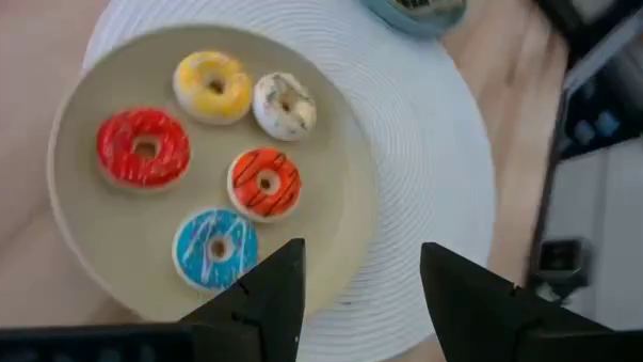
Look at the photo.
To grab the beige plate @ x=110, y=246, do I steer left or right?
Left.
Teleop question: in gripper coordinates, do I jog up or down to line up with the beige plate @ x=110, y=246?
Down.
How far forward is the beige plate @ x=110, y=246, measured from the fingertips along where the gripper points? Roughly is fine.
0.06 m.
